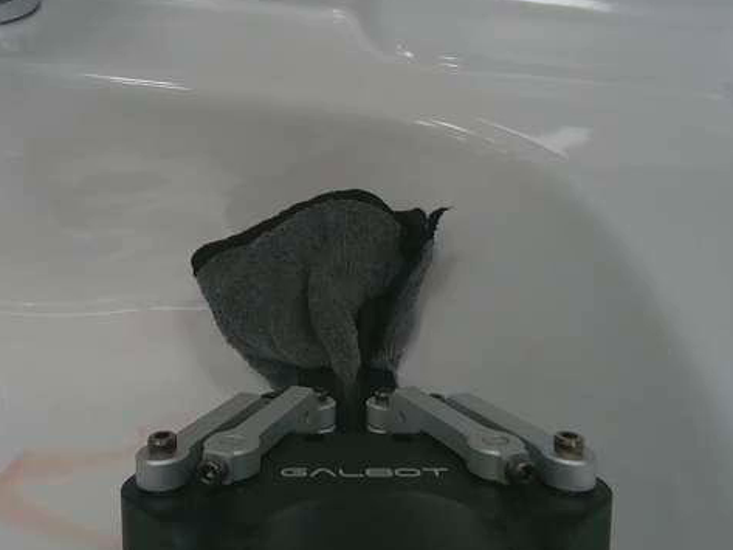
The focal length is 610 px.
Input: the spot at 24,72 or the spot at 271,16 nearer to camera
Output: the spot at 24,72
Input: Straight-line distance, the spot at 24,72 to the spot at 171,208? Roughly is fine. Don't use digits.
Output: three inches
Input: Along the viewing direction, how far away is the spot at 171,208? Roughly is fine. Don't use digits.
Output: eleven inches
Input: Less than 20 inches between the lens and the spot at 27,347?
Output: yes
Input: Could you estimate how far the spot at 64,313 is from the camera? Roughly is fine. Don't use digits.
Output: twelve inches
Input: What's the camera depth reading for the spot at 209,180? Roughly is fine. Don't use digits.
Output: ten inches
